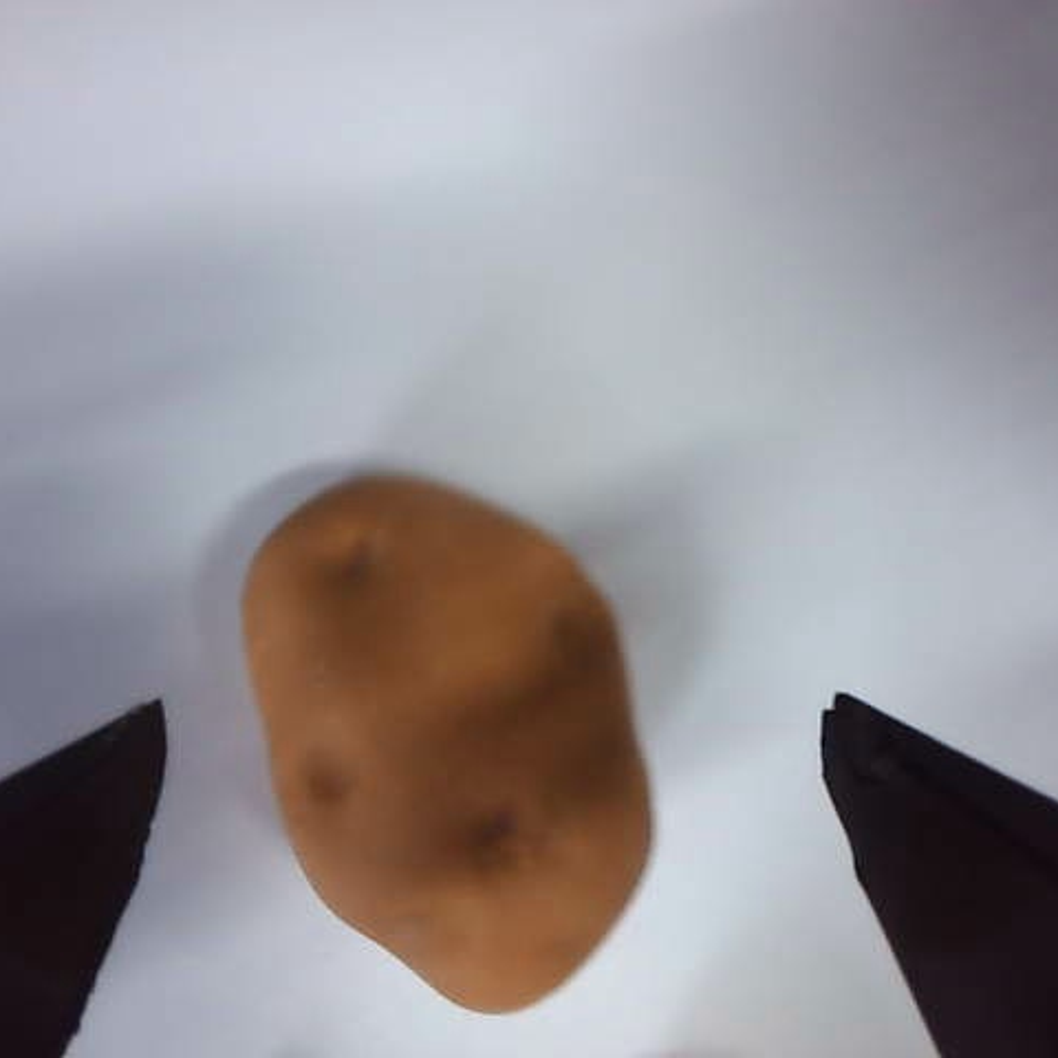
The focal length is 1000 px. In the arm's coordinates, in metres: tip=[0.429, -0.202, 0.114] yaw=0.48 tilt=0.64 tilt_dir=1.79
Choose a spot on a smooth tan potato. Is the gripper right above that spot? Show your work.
Smooth tan potato: at (439, 739)
Going straight down, the gripper lands at: (467, 742)
Error right in the picture ≈ -0.004 m
Error up in the picture ≈ 0.000 m
Picture right, in the arm's axes = (cos(yaw), sin(yaw)) = (cos(0.48), sin(0.48)) = (0.887, 0.462)
Picture up, in the arm's axes = (-sin(yaw), cos(yaw)) = (-0.462, 0.887)
Move = error right × picture right + error up × picture up = -0.004 × (0.887, 0.462) + 0.000 × (-0.462, 0.887) = (-0.004, -0.002) m
New position = tip + move = (0.429, -0.202) + (-0.004, -0.002) = (0.425, -0.204) m
Length of the move = √((-0.004)² + (-0.002)²) = 0.004 m
Lined up (within 0.02 m)? 0.004 < 0.02, so yes
